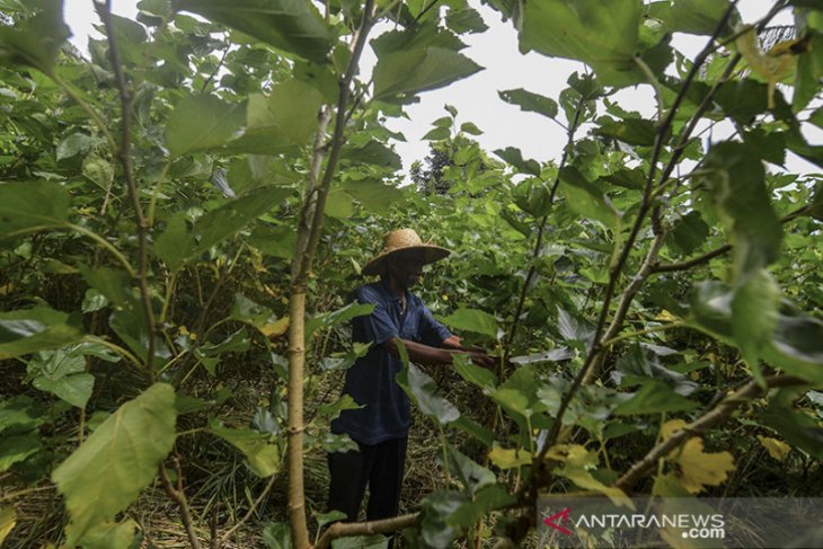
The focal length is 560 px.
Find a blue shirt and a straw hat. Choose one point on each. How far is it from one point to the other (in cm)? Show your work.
Blue shirt: pixel (383, 364), depth ≈ 225.0 cm
Straw hat: pixel (404, 245), depth ≈ 237.7 cm
Offset across the image ≈ 49.2 cm
Depth offset = 237.7 − 225.0 = 12.7 cm
Total distance = √(offset across the image² + depth offset²) = √(49.2² + 12.7²) = 50.8 cm
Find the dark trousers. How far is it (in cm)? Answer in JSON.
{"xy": [370, 475], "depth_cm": 243.8}
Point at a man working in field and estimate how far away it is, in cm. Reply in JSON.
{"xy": [382, 373], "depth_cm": 223.8}
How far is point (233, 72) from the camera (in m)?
1.64
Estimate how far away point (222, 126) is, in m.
0.80
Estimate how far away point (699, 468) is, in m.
0.75
